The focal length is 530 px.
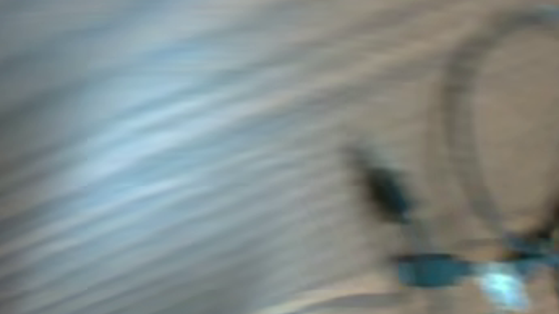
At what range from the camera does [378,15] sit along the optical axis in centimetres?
21.4

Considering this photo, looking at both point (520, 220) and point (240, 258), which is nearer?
point (240, 258)

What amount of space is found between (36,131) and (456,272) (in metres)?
0.174

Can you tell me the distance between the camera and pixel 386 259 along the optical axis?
0.694 feet

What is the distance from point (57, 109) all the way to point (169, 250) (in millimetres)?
57

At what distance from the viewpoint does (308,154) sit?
0.199 m

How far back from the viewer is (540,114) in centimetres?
25.0

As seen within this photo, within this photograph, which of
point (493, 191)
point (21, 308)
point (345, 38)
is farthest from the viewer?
point (493, 191)

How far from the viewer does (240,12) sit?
0.626 feet

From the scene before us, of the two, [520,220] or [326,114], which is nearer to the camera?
[326,114]

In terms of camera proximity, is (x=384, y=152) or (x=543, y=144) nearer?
(x=384, y=152)

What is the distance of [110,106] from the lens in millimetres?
172

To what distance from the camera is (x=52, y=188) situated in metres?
0.164

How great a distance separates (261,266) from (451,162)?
9.7cm

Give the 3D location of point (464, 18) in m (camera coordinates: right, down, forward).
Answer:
(0.082, -0.062, 0.233)

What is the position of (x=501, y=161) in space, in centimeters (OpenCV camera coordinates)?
(10.2, 0.2, 23.9)

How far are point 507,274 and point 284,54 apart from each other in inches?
5.70

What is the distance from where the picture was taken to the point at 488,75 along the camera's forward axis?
0.237 metres

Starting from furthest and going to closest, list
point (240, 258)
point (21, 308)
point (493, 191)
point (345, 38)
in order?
point (493, 191)
point (345, 38)
point (240, 258)
point (21, 308)

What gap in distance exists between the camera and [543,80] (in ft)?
0.826

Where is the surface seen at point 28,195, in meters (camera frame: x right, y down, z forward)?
(-0.076, 0.012, 0.161)

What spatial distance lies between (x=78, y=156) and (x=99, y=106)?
0.017m

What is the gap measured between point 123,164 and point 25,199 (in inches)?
1.21
